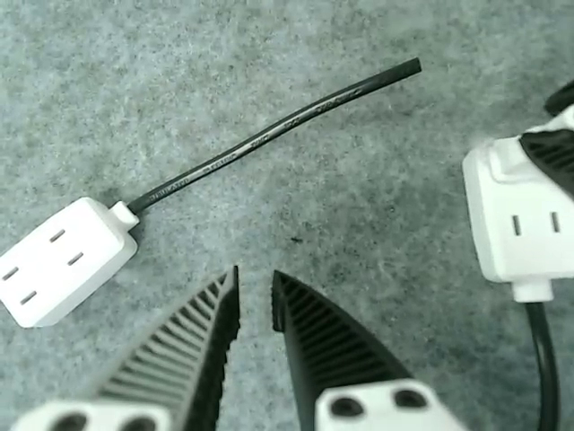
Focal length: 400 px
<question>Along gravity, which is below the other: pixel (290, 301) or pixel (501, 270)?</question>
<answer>pixel (501, 270)</answer>
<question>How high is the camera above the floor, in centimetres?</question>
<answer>approximately 16.3 cm</answer>
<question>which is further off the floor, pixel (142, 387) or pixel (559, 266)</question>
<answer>pixel (142, 387)</answer>
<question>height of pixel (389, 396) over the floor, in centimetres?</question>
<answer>approximately 8.1 cm</answer>
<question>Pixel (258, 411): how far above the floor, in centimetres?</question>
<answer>approximately 0.0 cm</answer>
